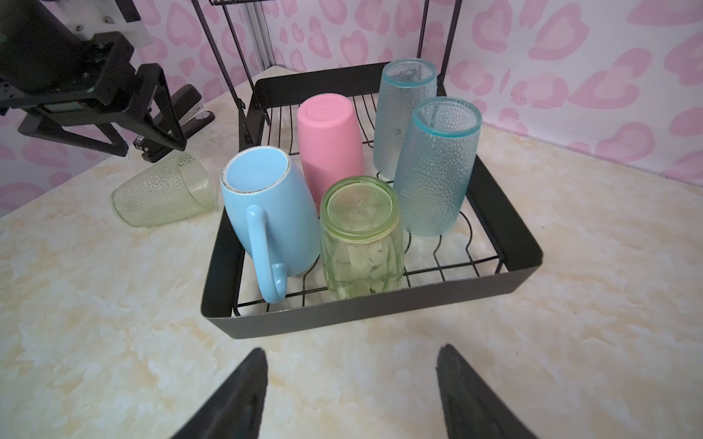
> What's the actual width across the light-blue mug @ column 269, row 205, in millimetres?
About 72 mm across.
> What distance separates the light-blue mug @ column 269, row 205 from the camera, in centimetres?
Maybe 19.3 cm.
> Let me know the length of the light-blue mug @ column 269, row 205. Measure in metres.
Maybe 0.123 m.
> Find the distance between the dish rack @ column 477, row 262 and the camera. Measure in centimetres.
Roughly 25.7 cm.
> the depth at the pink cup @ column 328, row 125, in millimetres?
Looks like 237 mm.
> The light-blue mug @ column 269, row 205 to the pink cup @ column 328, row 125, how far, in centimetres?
Straight line: 9.6 cm.
